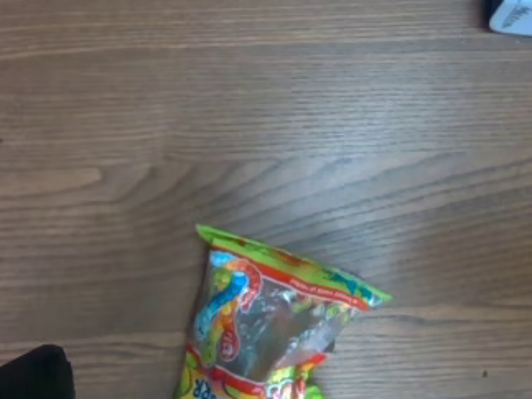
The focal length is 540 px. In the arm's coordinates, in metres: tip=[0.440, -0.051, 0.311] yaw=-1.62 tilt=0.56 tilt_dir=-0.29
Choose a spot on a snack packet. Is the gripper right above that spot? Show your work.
Snack packet: at (280, 302)
Going straight down, the gripper lands at: (285, 268)
Offset right in the image ≈ -0.003 m
Offset up in the image ≈ -0.022 m
Image right, in the arm's axes = (cos(yaw), sin(yaw)) = (cos(-1.62), sin(-1.62)) = (-0.049, -0.999)
Image up, in the arm's axes = (-sin(yaw), cos(yaw)) = (0.999, -0.049)
Move = offset right * image right + offset up * image up = -0.003 * (-0.049, -0.999) + (-0.022) * (0.999, -0.049) = (-0.022, 0.004) m
Target = tip + move = (0.440, -0.051) + (-0.022, 0.004) = (0.418, -0.047) m
Distance to move = sqrt((-0.022)^2 + 0.004^2) = 0.022 m
Lined up (within 0.02 m)? 0.022 >= 0.02, so no
